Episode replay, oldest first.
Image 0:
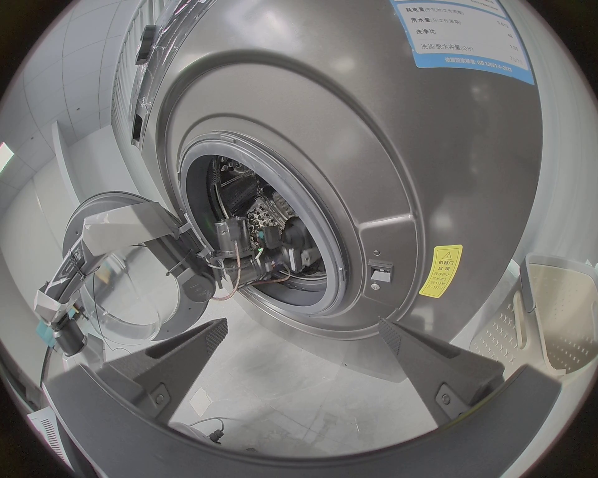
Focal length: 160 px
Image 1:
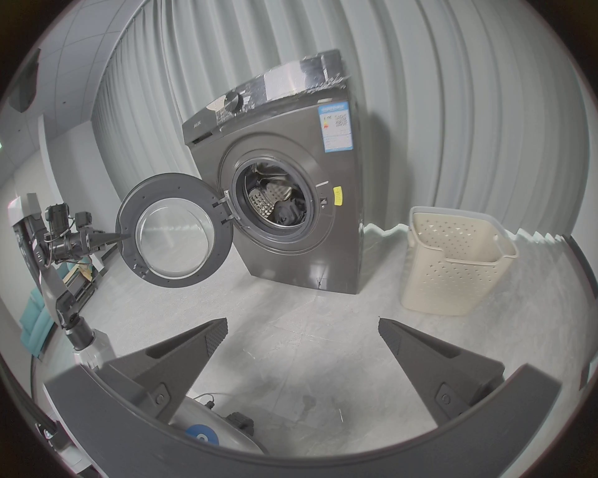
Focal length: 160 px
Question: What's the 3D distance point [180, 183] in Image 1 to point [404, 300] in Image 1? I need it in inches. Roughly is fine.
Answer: approximately 37 in

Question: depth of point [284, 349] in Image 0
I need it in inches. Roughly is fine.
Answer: approximately 21 in

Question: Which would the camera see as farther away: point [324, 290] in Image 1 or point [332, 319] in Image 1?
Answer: point [324, 290] in Image 1

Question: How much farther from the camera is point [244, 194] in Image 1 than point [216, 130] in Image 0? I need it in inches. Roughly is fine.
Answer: 20 in

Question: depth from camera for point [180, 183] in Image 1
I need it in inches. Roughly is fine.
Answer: approximately 18 in

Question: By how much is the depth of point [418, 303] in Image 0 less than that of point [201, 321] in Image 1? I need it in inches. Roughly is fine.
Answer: 24 in

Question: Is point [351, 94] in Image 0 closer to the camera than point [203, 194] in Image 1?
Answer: yes

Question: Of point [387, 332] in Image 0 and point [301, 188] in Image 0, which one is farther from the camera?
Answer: point [301, 188] in Image 0

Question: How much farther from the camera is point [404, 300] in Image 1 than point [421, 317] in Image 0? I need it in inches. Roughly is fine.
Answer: 17 in

